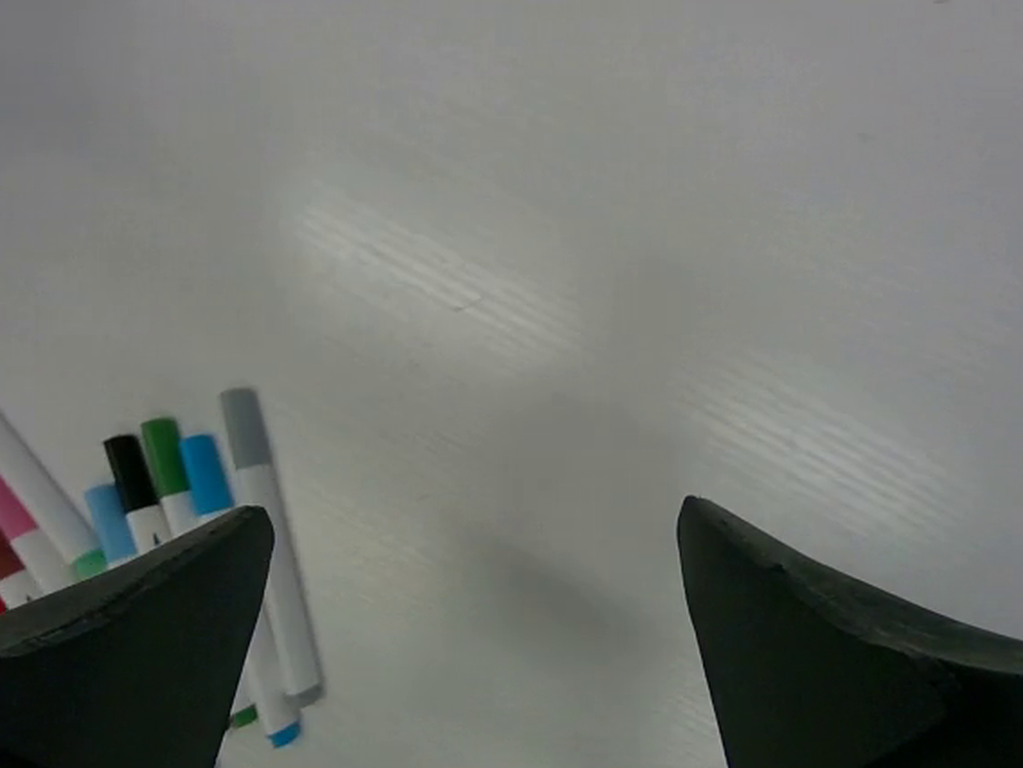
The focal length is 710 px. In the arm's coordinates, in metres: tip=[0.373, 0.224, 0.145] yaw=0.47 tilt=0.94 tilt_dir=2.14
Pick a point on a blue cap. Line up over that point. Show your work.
Blue cap: at (213, 497)
Where the gripper would land: (529, 496)
Offset right in the picture ≈ -0.123 m
Offset up in the picture ≈ 0.001 m
Picture right, in the arm's axes = (cos(yaw), sin(yaw)) = (cos(0.47), sin(0.47)) = (0.892, 0.453)
Picture up, in the arm's axes = (-sin(yaw), cos(yaw)) = (-0.453, 0.892)
Move = offset right × picture right + offset up × picture up = -0.123 × (0.892, 0.453) + 0.001 × (-0.453, 0.892) = (-0.110, -0.055) m
Target = tip + move = (0.373, 0.224) + (-0.110, -0.055) = (0.263, 0.169) m
Distance to move = √((-0.110)² + (-0.055)²) = 0.123 m
Lined up before moving (within 0.02 m)? 0.123 ≥ 0.02, so no
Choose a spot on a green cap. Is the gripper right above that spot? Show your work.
Green cap: at (160, 430)
Where the gripper would land: (529, 496)
Offset right in the picture ≈ -0.144 m
Offset up in the picture ≈ 0.027 m
Picture right, in the arm's axes = (cos(yaw), sin(yaw)) = (cos(0.47), sin(0.47)) = (0.892, 0.453)
Picture up, in the arm's axes = (-sin(yaw), cos(yaw)) = (-0.453, 0.892)
Move = offset right × picture right + offset up × picture up = -0.144 × (0.892, 0.453) + 0.027 × (-0.453, 0.892) = (-0.141, -0.041) m
Target = tip + move = (0.373, 0.224) + (-0.141, -0.041) = (0.232, 0.183) m
Distance to move = √((-0.141)² + (-0.041)²) = 0.147 m
Lined up (within 0.02 m)? 0.147 ≥ 0.02, so no
